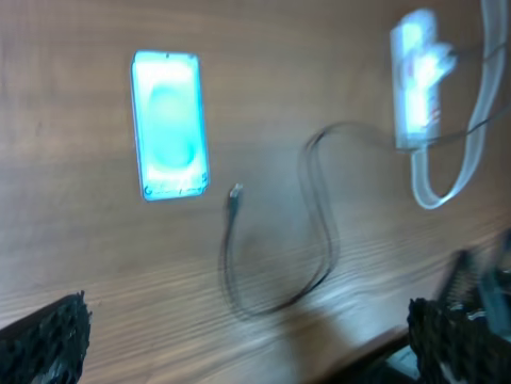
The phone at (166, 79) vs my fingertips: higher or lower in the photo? higher
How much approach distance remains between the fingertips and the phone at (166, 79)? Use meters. approx. 0.307 m
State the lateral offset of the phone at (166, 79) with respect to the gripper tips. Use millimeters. 95 mm left
